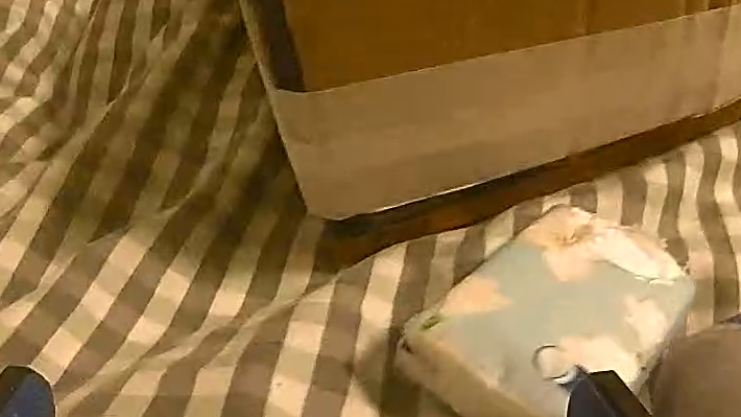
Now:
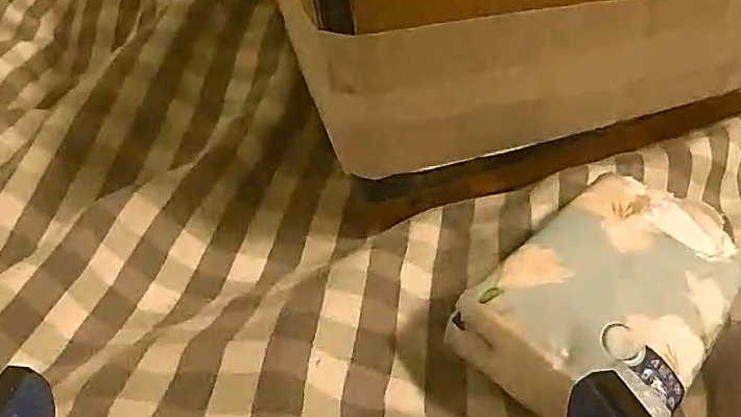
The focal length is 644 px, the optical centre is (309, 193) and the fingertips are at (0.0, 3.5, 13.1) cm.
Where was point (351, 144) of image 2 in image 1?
[313, 189]
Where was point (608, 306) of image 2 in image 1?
[542, 330]
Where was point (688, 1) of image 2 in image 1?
[623, 39]
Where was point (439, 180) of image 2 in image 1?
[401, 217]
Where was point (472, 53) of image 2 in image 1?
[416, 103]
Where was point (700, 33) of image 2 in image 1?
[627, 72]
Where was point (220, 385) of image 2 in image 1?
[192, 405]
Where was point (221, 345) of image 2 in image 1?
[195, 371]
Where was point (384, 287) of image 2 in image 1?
[345, 318]
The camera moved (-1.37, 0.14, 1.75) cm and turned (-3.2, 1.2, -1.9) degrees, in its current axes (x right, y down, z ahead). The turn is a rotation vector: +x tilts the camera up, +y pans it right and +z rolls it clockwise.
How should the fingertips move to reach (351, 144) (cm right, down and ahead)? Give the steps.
Match in image 1: (313, 189)
Lens distortion: small
Without the rotation = (313, 189) rotated by (3.2, -1.2, 1.9) degrees = (300, 153)
Shift in x = 300 - 351 = -51 px
Pixels from centre = 300 - 309 = -9 px
Depth = (focal length * move right - pixels from centre * move ahead) / shift = (644 * (-1.37) - (-9) * 1.75) / (-51) = (-882.28 - (-15.75)) / (-51) = -866.53 / (-51) = 17.0 cm
Right of the camera = (x - centre x) * depth / focal length = (351 - 309) * 17.0 / 644 = 1.1 cm
Down from the camera = (y - centre y) * depth / focal length = (144 - 193) * 17.0 / 644 = -1.3 cm
Offset = (right, down, depth) - fingertips = (1.1, -1.3, 17.0) - (0.0, 3.5, 13.1) = (1.1, -4.8, 3.9) cm
Between the fingers? no
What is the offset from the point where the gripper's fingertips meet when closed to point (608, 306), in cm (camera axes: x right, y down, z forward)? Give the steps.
Match in image 1: (542, 330)
Lens distortion: too large to triangulate
Estimated depth: about 12.7 cm
Right of the camera: about 6.5 cm
Down from the camera: about 2.4 cm
Offset = (right, down, depth) - fingertips = (6.5, 2.4, 12.7) - (0.0, 3.5, 13.1) = (6.5, -1.1, -0.4) cm
Between the fingers? no
